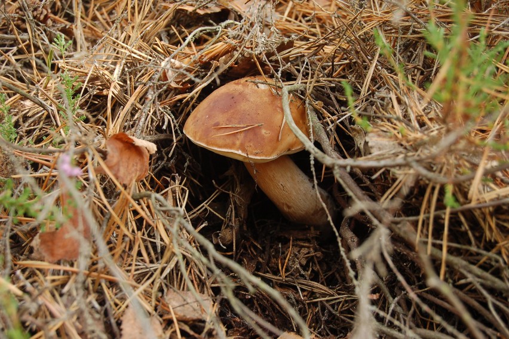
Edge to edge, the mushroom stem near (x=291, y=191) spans 1 inch.
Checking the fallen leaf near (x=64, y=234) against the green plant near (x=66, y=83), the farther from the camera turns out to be the green plant.
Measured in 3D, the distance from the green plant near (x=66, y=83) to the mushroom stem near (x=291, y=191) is 6 inches.
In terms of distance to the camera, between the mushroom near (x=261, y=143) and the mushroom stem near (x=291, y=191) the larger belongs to the mushroom stem.
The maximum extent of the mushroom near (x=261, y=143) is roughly 4 inches.
